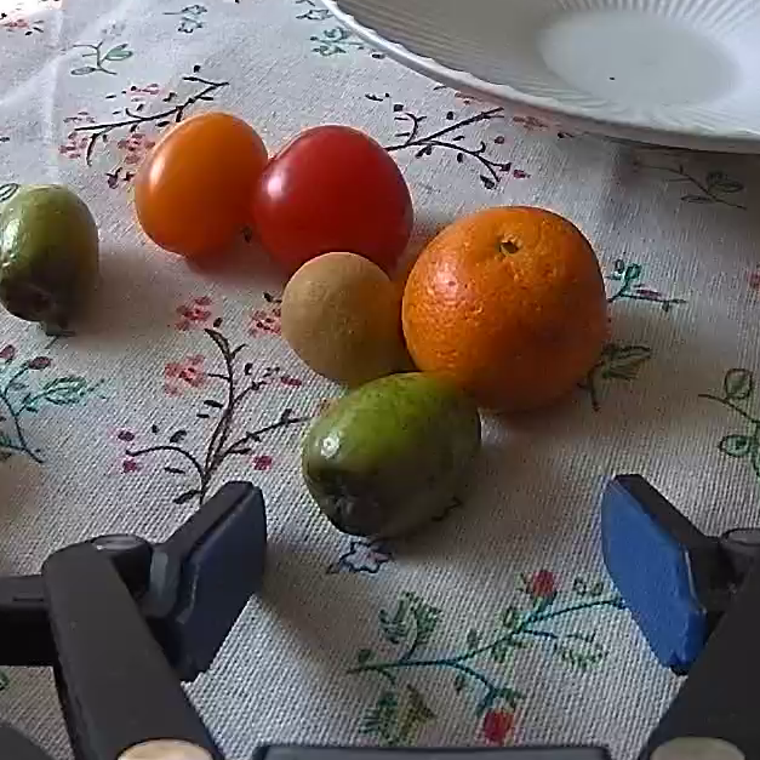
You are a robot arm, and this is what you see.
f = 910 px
For the green fruit near 386,460 to have a larger x coordinate than the orange near 507,290, which way must the x-axis increase across the image: right or left?
A: right
B: left
B
After releasing the green fruit near 386,460, which way in the camera image should the wrist move to get to the orange near 507,290, left or right?
A: right
B: left
A
